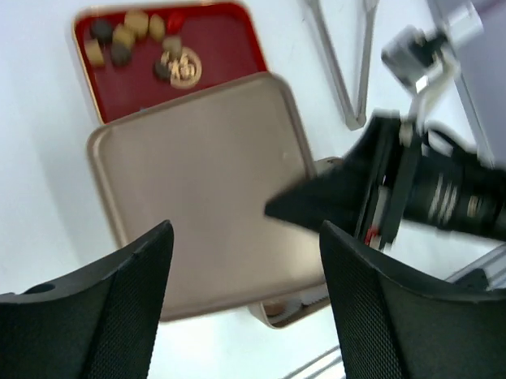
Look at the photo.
Input: Guess how far the tan lid at column 205, row 190 is from the lens. [centimetres] Just the number.
Output: 28.3
Input: Depth to the red tray at column 221, row 44, please. [centimetres] Just the number.
Output: 46.7
Input: Tell me which of the surface at column 63, row 250 and the surface at column 159, row 38 sits nearer to the lens.
Output: surface at column 63, row 250
Input: Distance to the surface at column 301, row 98 exceeds distance to the surface at column 384, row 158 by how much? [centimetres] Just the number.
Output: 28.4
Input: Compare the surface at column 69, row 259 with the surface at column 307, row 41: which one is closer to the camera?
Output: surface at column 69, row 259
Input: What's the camera's distance to the surface at column 90, row 337? [centimetres] Just the number.
Output: 7.2
Input: how far apart the red tray at column 221, row 44 and the tan lid at column 205, row 190
[centimetres] Just the number.
Output: 28.3
